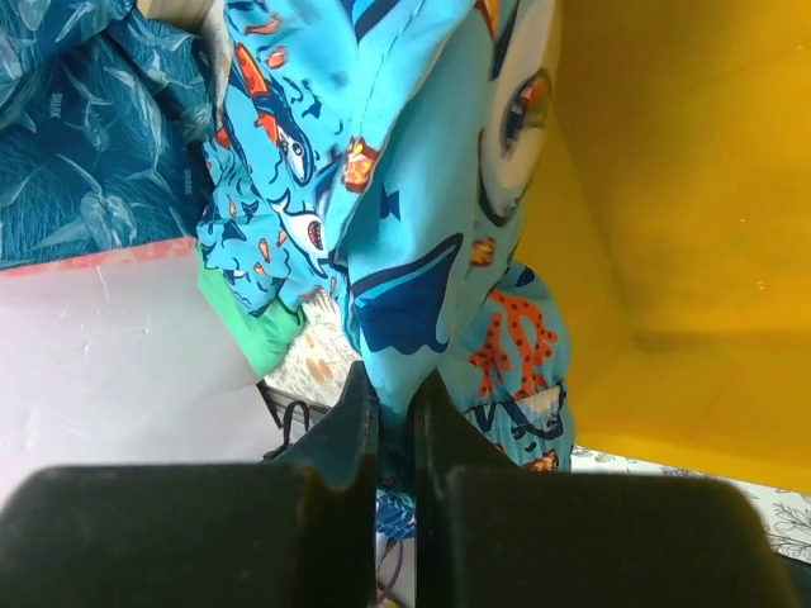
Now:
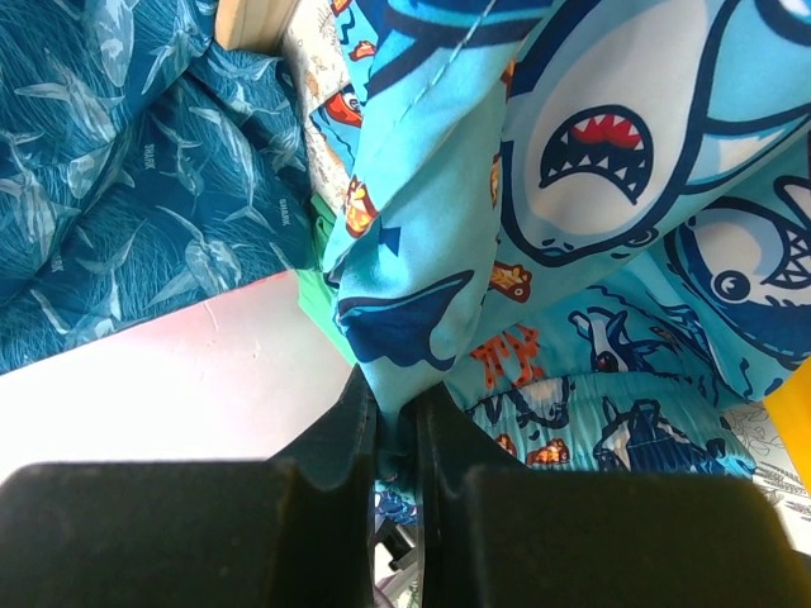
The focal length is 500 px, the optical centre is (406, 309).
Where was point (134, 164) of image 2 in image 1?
[39, 109]
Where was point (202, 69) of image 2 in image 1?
[121, 32]
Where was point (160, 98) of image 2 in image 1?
[74, 50]
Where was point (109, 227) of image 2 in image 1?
[2, 166]
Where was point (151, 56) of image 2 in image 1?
[70, 9]
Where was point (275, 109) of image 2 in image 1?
[189, 83]
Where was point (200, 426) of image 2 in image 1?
[75, 396]
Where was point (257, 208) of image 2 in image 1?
[161, 173]
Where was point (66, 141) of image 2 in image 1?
out of view
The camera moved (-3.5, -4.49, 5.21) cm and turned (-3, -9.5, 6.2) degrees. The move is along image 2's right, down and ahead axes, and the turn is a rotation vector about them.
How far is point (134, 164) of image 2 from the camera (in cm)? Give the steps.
Same point in image 1: (39, 109)
Lens distortion: small
Corrected for the turn = (39, 109) rotated by (3, 9.5, -6.2) degrees = (130, 134)
Parallax in y = 134 − 164 = -30 px
Pixels from centre = 134 − 309 = -175 px
Depth = (focal length × move down − pixels from centre × move ahead) / parallax = (500 × (-4.49) − (-175) × 5.21) / (-30) = (-2245 − (-911.75)) / (-30) = -1333.25 / (-30) = 44.4 cm
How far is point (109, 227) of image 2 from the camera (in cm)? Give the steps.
Same point in image 1: (2, 166)
Lens distortion: small
Corrected for the turn = (2, 166) rotated by (3, 9.5, -6.2) degrees = (107, 191)
Parallax in y = 191 − 227 = -36 px
Pixels from centre = 191 − 309 = -118 px
Depth = (focal length × move down − pixels from centre × move ahead) / parallax = (500 × (-4.49) − (-118) × 5.21) / (-36) = (-2245 − (-614.78)) / (-36) = -1630.22 / (-36) = 45.3 cm
